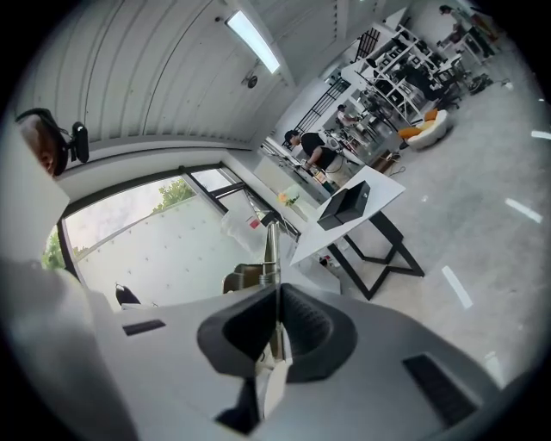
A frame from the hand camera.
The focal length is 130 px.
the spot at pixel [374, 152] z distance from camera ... 265.9 cm
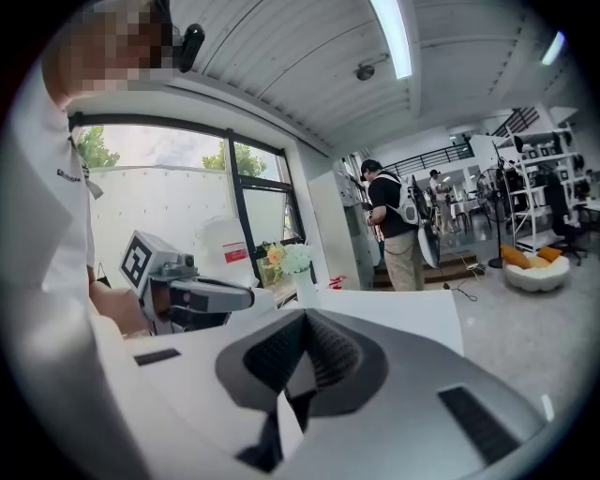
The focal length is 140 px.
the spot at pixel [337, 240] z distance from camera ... 178.3 cm
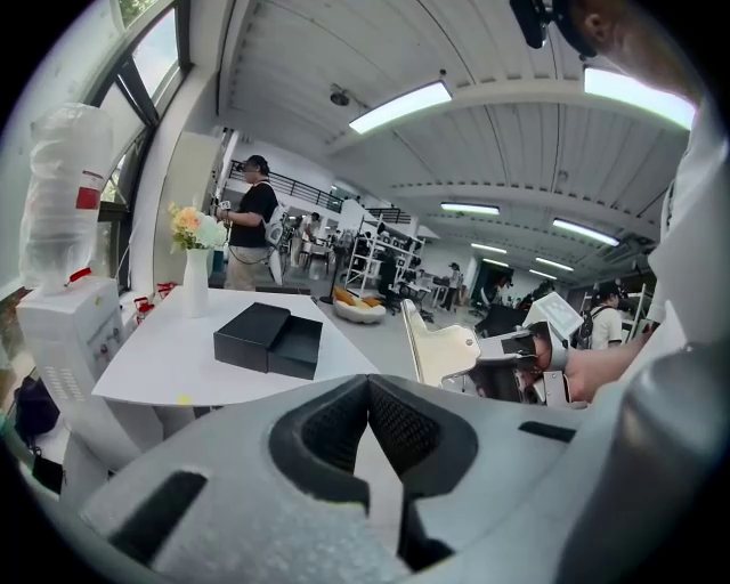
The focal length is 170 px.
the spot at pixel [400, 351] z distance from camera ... 222.0 cm
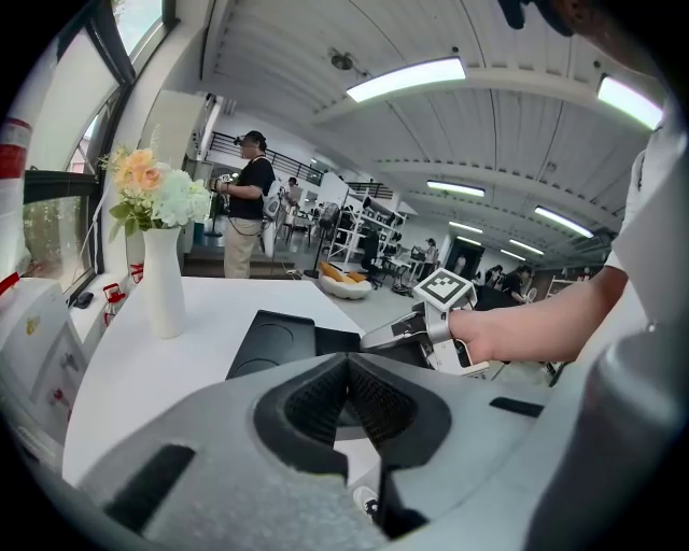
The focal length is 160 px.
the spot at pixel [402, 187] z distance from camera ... 450.5 cm
